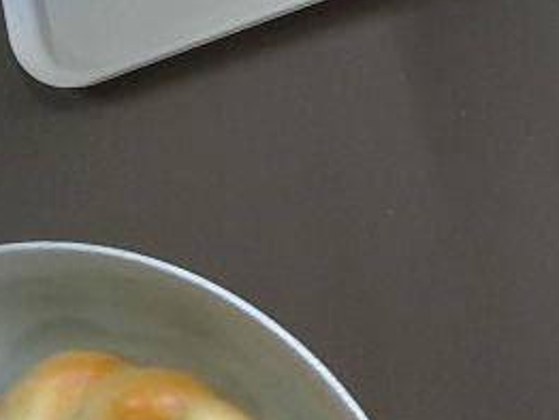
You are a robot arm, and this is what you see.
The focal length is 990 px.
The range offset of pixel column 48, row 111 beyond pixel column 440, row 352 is 69 mm.
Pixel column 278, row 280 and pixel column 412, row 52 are 110 mm apart.
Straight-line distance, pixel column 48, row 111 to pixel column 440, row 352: 209 mm.
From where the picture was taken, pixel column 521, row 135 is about 384 mm away.
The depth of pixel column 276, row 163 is 419 mm.
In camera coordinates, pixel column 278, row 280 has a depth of 415 mm.
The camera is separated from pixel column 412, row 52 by 402 mm.
